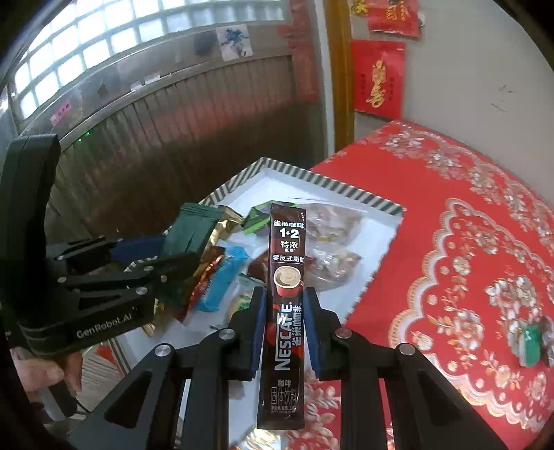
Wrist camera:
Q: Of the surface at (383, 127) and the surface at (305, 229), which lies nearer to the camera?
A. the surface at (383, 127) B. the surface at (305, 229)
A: B
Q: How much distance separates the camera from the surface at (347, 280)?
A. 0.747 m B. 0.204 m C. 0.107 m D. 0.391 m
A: B
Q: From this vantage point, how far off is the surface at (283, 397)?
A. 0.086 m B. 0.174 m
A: A
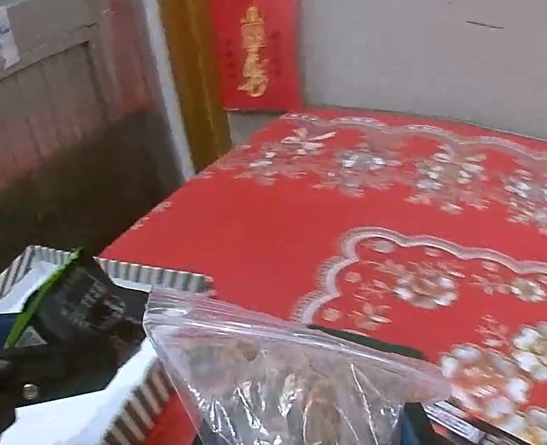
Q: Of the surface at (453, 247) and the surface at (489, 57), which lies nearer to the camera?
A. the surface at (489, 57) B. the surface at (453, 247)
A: B
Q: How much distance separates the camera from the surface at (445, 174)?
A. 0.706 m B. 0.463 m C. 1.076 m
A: B
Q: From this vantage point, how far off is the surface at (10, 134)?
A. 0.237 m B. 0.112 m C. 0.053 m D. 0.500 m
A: D
